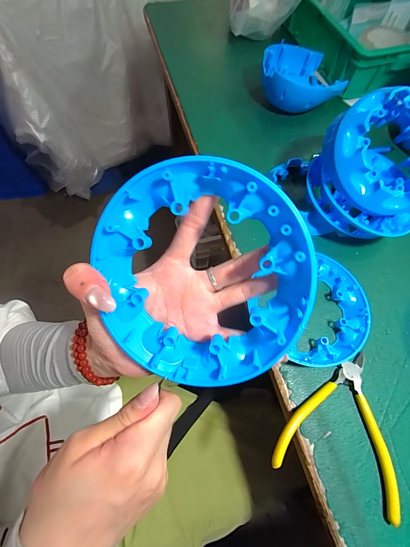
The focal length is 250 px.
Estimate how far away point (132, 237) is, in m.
0.145
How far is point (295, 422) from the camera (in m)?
0.244
